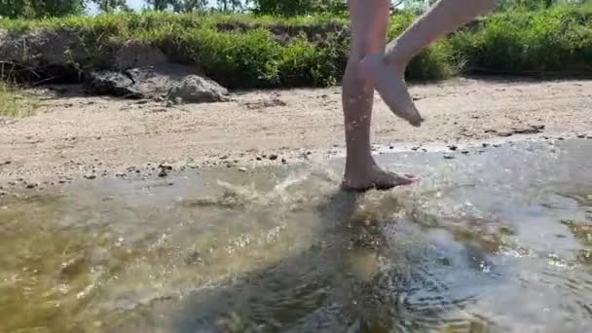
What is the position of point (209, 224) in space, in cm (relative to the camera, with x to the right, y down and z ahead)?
(-32, 22, 272)

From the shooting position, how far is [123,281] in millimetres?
2193

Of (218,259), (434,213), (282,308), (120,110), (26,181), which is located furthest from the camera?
(120,110)

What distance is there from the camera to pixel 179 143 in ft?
13.5

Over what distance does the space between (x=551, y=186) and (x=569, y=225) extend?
56 centimetres

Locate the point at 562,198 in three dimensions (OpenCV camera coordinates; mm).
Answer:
(1089, 129, 2977)

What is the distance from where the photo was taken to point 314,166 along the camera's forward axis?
358 centimetres

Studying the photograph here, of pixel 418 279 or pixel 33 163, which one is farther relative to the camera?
pixel 33 163

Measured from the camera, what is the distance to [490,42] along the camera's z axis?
23.3ft

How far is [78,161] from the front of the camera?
3.80 metres

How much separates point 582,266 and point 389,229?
67cm

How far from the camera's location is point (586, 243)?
2.45m

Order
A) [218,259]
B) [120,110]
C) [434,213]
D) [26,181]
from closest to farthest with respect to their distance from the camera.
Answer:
1. [218,259]
2. [434,213]
3. [26,181]
4. [120,110]

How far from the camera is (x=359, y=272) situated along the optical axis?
224cm

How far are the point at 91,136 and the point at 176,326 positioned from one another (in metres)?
2.59

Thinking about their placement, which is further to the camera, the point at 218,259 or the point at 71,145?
the point at 71,145

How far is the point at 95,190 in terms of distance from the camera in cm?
330

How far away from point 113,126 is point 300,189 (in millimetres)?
1763

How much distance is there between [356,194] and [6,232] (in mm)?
1382

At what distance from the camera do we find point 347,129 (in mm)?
2988

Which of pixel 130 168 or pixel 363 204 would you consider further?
pixel 130 168

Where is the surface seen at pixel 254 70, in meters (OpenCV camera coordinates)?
(-0.34, -0.80, 6.04)

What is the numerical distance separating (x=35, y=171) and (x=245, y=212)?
1.36m
